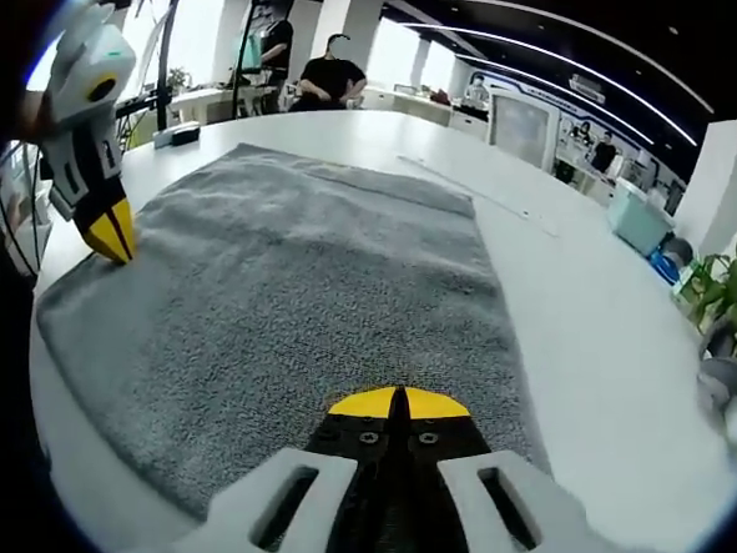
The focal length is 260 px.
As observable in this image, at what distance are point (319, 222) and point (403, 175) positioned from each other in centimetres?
17.4

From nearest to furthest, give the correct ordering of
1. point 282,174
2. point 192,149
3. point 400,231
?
point 400,231
point 282,174
point 192,149

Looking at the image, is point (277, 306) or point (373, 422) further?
point (277, 306)

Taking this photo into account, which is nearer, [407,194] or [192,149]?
[407,194]

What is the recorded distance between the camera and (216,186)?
0.758ft

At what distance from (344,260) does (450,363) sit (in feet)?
0.32

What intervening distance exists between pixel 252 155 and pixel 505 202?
0.37 metres

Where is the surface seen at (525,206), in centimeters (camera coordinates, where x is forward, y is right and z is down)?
(35.5, 24.8, -11.1)

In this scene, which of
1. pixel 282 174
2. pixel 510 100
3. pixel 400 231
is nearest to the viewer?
pixel 400 231

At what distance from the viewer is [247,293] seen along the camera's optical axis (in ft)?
0.47

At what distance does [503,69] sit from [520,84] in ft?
1.84

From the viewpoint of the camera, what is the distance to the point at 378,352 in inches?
5.16

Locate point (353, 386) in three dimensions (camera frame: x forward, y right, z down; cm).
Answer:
(11.5, -0.8, 5.1)

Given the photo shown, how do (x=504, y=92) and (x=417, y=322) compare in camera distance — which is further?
(x=504, y=92)

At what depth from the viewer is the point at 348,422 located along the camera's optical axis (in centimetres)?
8.1

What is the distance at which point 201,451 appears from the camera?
76 millimetres

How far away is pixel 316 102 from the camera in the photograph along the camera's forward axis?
5.460ft

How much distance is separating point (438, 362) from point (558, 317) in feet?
0.42

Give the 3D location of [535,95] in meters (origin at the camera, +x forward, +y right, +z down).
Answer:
(4.156, 3.821, -4.281)

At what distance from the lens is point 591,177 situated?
171.7 centimetres

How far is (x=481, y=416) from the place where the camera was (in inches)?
4.24

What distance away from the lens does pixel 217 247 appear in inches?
6.58

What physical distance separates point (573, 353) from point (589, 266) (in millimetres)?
186
